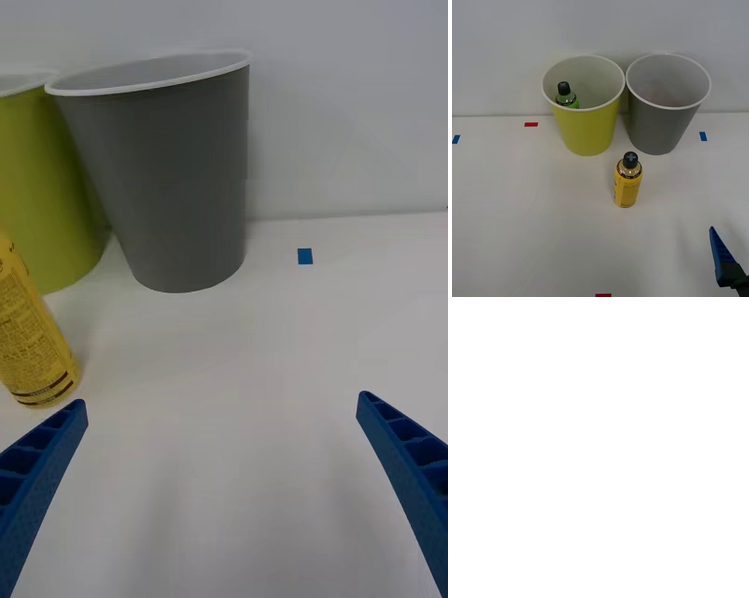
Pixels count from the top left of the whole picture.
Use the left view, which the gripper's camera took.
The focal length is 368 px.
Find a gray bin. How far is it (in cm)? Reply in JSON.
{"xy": [168, 178], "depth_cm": 34.8}
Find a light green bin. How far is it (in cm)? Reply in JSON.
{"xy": [43, 187], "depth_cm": 40.3}
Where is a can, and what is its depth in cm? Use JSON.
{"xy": [27, 337], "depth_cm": 29.1}
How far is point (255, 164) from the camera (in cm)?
51.7
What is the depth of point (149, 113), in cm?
30.2
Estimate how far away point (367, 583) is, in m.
0.219
